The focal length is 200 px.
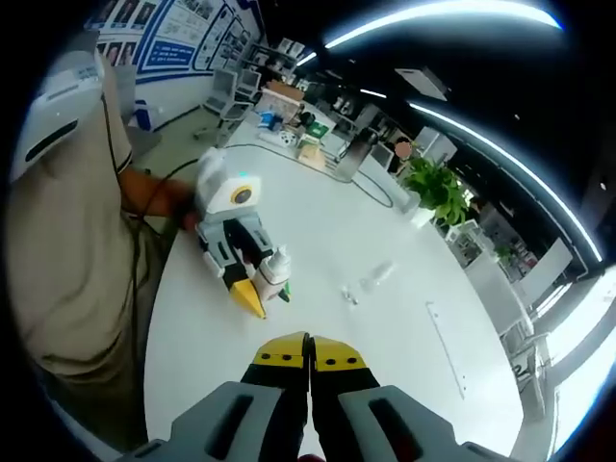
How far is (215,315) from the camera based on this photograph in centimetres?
21.1

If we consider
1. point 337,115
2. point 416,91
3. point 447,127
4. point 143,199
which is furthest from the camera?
point 337,115

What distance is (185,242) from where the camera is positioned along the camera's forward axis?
0.847 ft

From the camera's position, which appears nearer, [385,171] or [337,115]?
[385,171]

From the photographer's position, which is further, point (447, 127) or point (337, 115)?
point (337, 115)

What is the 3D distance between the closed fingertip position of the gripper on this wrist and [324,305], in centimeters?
19.2

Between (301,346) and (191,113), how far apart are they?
3.849 meters

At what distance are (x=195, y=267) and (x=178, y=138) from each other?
243.5cm

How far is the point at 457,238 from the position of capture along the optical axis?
8.325 ft

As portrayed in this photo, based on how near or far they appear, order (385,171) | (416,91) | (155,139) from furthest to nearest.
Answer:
(416,91) > (385,171) > (155,139)

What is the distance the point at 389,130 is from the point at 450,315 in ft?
17.426

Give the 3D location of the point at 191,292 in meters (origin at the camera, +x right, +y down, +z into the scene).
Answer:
(-0.155, 0.068, 0.213)

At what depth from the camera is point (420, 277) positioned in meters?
0.550

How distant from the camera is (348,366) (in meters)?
0.072

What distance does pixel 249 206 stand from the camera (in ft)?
0.836

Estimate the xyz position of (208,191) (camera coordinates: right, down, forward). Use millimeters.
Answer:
(-120, -51, 202)

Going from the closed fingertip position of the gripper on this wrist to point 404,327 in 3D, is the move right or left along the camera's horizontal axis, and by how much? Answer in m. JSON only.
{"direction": "right", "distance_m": 0.170}

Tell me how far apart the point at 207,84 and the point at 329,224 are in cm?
362.0

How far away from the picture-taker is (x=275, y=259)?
0.632 feet

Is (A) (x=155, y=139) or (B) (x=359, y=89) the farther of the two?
(B) (x=359, y=89)

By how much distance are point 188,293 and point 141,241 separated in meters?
0.143

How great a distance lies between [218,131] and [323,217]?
2553 millimetres

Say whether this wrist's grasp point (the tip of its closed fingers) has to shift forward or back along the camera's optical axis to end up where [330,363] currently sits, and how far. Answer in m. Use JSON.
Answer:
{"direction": "back", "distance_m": 0.052}

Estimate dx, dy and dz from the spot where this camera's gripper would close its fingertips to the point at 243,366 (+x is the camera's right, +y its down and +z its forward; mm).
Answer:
(-92, 88, 56)

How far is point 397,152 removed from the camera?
106.03 inches

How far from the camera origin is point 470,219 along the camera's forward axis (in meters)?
2.305

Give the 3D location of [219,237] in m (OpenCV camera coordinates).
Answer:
(-0.114, 0.000, 0.224)
